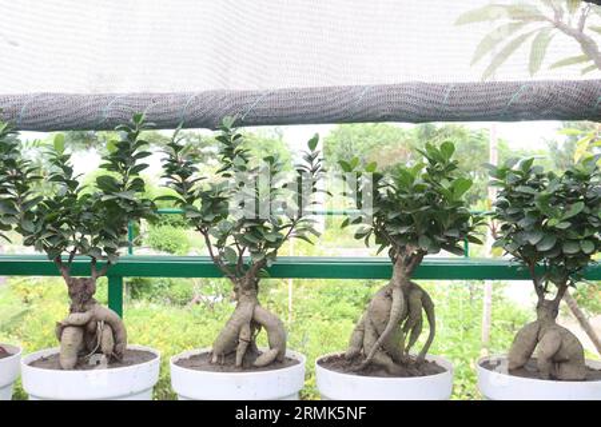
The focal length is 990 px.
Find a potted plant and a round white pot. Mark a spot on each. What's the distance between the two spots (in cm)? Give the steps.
Potted plant: at (243, 259), depth ≈ 195.4 cm
Round white pot: at (91, 380), depth ≈ 172.4 cm
Gap across the image ≈ 32.3 cm
Depth gap = 195.4 − 172.4 = 23.0 cm
Distance = √(gap across the image² + depth gap²) = √(32.3² + 23.0²) = 39.7 cm
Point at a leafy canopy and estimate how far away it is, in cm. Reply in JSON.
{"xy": [243, 200], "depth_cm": 179.2}
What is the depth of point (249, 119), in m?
1.869
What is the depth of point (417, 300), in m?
1.793
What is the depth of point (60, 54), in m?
1.947
